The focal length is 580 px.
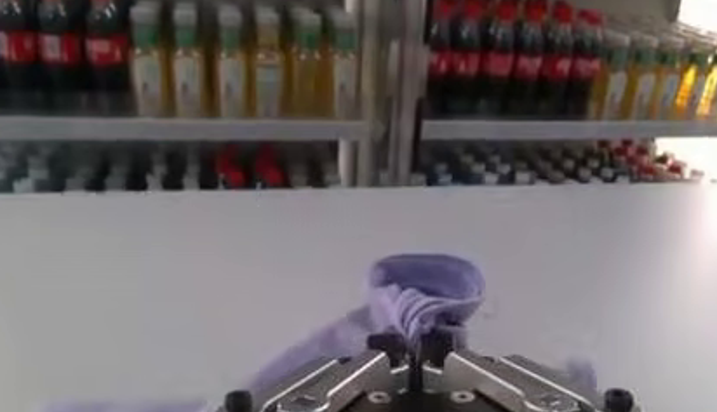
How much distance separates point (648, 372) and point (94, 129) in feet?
3.155

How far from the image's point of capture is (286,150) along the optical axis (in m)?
1.324

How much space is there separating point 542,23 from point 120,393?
1117 mm

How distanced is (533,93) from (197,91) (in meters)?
0.700

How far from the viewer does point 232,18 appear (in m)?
1.051

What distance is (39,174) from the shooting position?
3.636ft

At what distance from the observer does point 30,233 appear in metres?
0.478

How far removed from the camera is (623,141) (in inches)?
60.37

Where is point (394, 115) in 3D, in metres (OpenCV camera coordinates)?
(0.067, -0.166, 1.057)

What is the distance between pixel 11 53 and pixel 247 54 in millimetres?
392

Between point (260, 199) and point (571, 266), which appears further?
point (260, 199)

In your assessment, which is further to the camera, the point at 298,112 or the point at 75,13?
the point at 298,112

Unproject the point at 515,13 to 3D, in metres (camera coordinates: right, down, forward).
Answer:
(0.324, -0.396, 1.165)

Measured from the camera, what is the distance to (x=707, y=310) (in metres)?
0.447

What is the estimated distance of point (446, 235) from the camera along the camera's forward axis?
53.2cm

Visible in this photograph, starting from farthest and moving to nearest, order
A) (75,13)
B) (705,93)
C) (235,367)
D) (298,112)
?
(705,93) > (298,112) > (75,13) > (235,367)

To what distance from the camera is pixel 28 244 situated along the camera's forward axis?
1.513 feet

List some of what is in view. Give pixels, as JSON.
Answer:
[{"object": "t-shirt", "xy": [418, 292]}]
